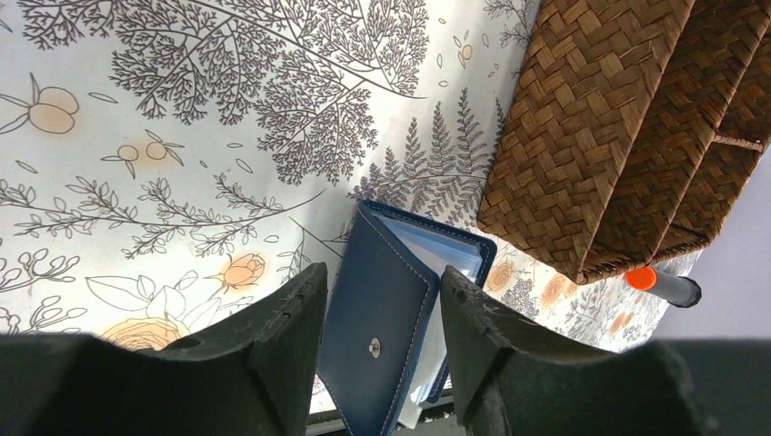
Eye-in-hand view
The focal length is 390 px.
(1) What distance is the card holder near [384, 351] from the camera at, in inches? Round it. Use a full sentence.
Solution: The card holder lies at roughly 7 in from the camera.
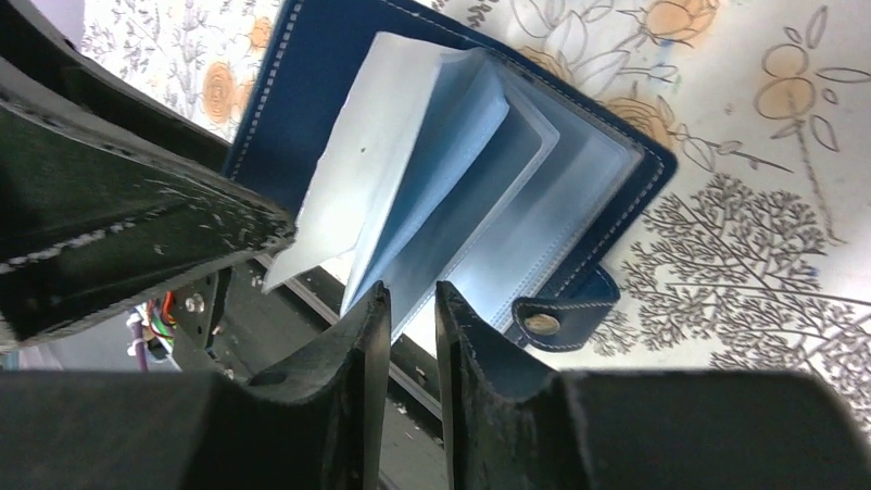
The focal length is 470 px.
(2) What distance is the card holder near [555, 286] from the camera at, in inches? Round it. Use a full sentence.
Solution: The card holder near [555, 286] lies at roughly 6 in from the camera.
